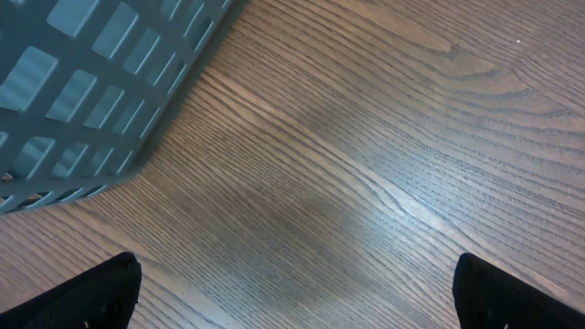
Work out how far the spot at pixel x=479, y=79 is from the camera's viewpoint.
23.9 centimetres.

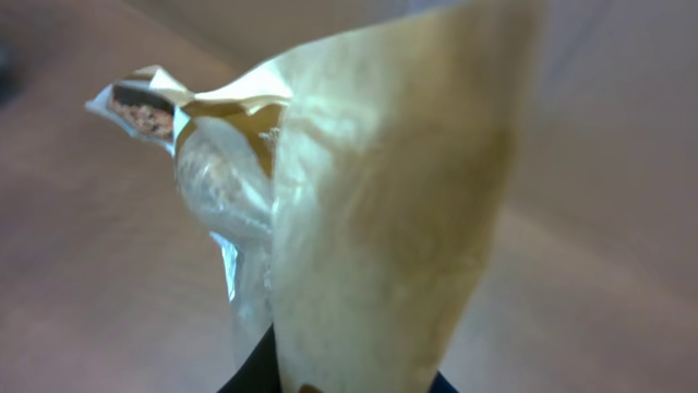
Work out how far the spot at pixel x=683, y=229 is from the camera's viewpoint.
37.0 centimetres.

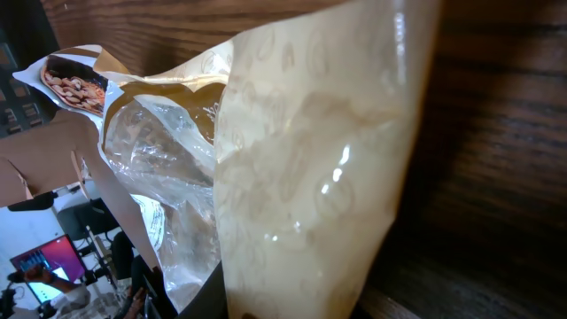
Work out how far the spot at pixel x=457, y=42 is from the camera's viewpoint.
5.1 centimetres.

